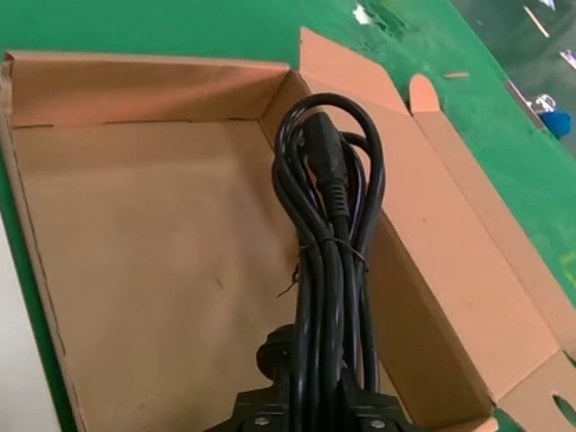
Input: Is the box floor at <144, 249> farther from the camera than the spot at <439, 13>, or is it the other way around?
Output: the spot at <439, 13>
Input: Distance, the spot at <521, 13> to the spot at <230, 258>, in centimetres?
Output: roughly 332.6 cm
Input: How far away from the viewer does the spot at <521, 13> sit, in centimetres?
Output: roughly 308.2 cm
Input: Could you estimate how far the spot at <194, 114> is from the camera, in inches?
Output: roughly 13.6 in
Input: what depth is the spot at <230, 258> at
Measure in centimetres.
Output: roughly 31.2 cm
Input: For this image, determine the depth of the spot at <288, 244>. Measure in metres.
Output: roughly 0.340 m
